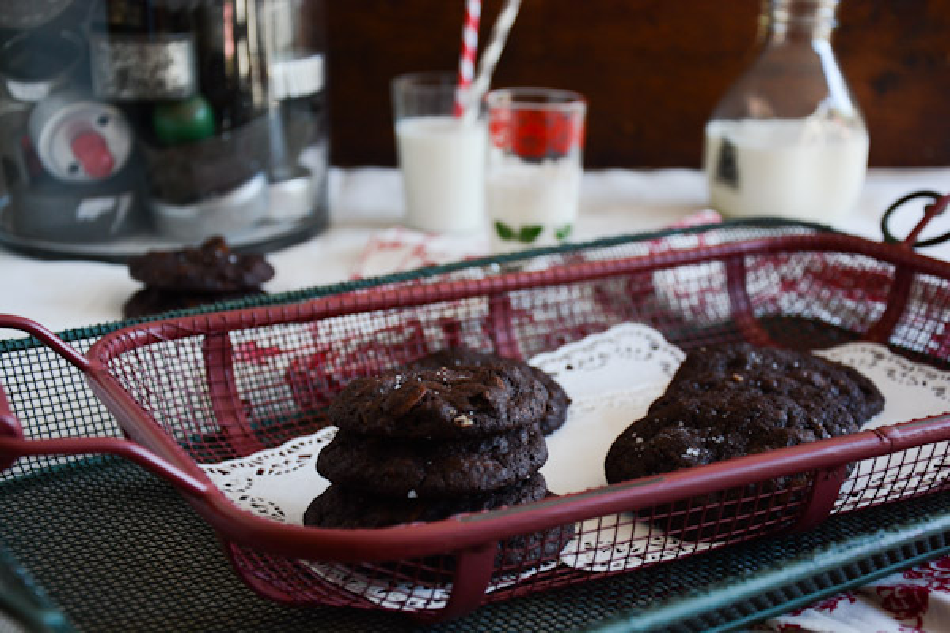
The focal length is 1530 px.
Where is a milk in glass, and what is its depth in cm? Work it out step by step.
Pixel: (784, 166)
Opposite edges: (705, 166), (865, 168)
Apparent span = sqrt((865 - 705)**2 + (168 - 166)**2) = 160 px
Real span ~ 9.7 cm
Distance = focal length * real span / apparent span = 1530 * 9.7 / 160 = 92.8 cm
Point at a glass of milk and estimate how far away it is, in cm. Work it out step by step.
Pixel: (534, 165)
Opposite edges: (528, 246), (540, 89)
Apparent span = sqrt((540 - 528)**2 + (246 - 89)**2) = 157 px
Real span ~ 9.0 cm
Distance = focal length * real span / apparent span = 1530 * 9.0 / 157 = 87.7 cm
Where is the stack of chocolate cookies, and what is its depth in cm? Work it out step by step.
Pixel: (440, 445)
Opposite edges: (317, 464), (561, 423)
Apparent span = sqrt((561 - 317)**2 + (464 - 423)**2) = 247 px
Real span ~ 8.9 cm
Distance = focal length * real span / apparent span = 1530 * 8.9 / 247 = 55.1 cm
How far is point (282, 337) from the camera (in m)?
0.699
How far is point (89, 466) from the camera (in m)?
0.630
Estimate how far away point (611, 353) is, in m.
0.739
